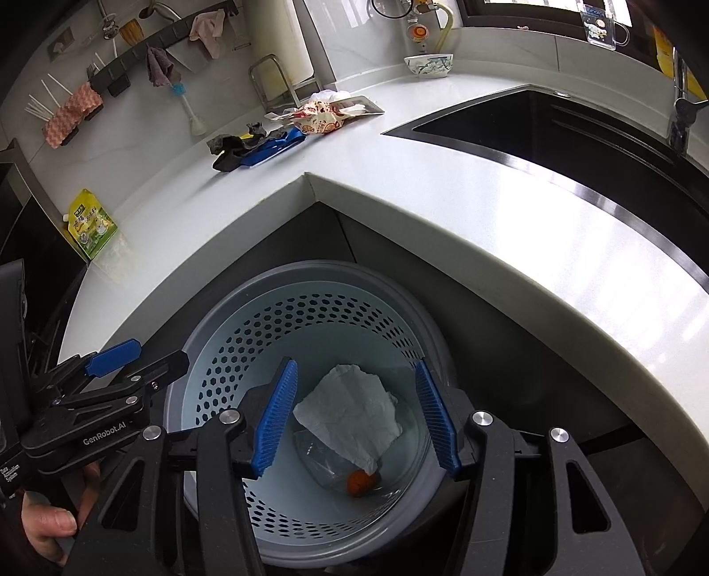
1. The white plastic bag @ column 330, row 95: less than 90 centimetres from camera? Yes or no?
yes
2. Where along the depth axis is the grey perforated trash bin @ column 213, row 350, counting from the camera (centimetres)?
26.8 centimetres
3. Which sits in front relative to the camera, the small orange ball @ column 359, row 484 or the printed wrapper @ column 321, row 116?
the printed wrapper
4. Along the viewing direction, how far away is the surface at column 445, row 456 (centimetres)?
7.1 centimetres
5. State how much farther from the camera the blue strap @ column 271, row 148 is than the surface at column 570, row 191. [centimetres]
17.9 centimetres
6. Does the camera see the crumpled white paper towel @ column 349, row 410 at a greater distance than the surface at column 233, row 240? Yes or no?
yes
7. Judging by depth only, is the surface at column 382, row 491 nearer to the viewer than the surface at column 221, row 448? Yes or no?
no
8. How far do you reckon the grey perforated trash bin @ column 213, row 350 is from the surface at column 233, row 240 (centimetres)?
12.2 centimetres
